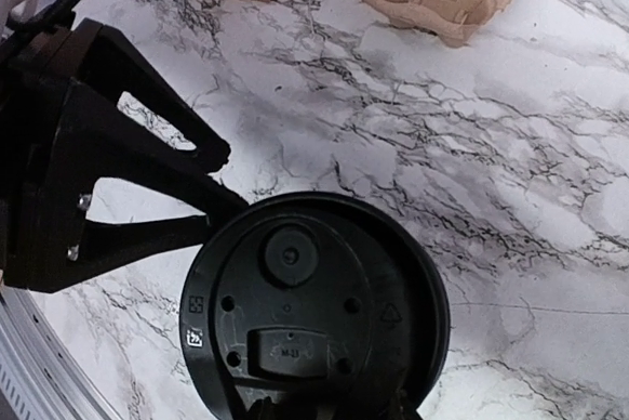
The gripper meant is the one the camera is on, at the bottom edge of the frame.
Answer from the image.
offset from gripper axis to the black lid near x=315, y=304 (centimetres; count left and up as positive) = 0.4, 2.3
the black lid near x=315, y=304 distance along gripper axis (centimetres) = 2.1
